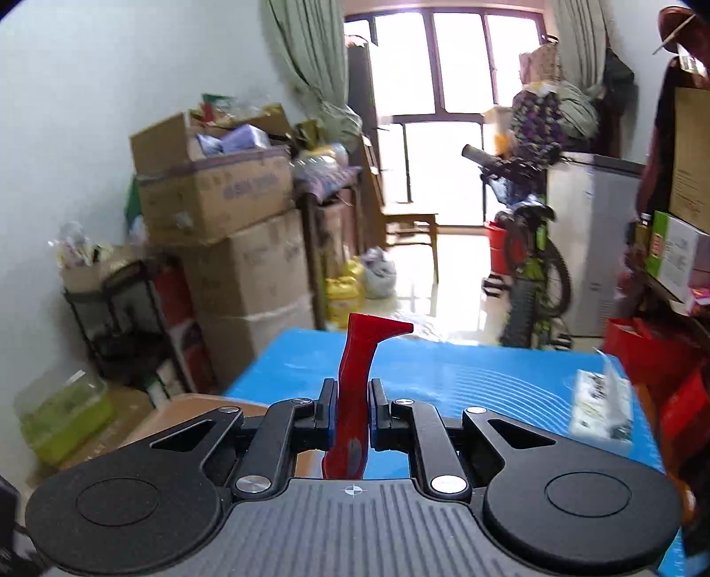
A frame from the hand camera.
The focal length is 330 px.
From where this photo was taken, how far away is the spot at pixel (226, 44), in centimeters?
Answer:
Approximately 135.6 centimeters.
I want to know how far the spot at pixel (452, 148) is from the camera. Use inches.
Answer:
It's 103.5 inches away.
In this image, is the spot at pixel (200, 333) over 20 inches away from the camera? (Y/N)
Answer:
Y
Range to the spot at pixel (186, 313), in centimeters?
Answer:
Looks like 104.2 centimeters.
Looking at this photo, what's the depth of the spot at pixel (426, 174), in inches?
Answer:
It's about 110.2 inches away.
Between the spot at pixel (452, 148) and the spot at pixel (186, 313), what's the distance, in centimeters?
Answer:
Just about 262.8 centimeters.
